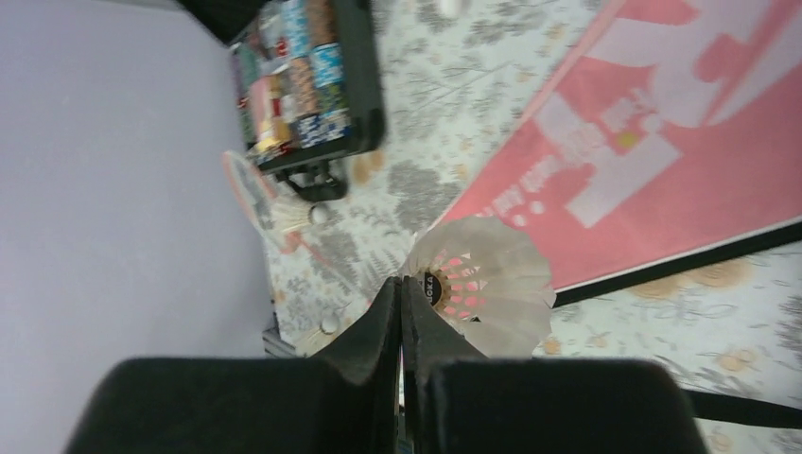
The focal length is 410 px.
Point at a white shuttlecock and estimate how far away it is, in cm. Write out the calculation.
Position in the image: (296, 213)
Opposite edges: (272, 217), (325, 204)
Span in pixels = √((325 − 272)² + (217 − 204)²) = 55 px
Real span ≈ 8.4 cm
Distance from the camera = focal length × real span ÷ span in pixels = 410 × 8.4 ÷ 55 = 62.6 cm
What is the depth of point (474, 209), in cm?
39.7
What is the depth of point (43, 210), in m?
0.699
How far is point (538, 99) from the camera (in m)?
0.338
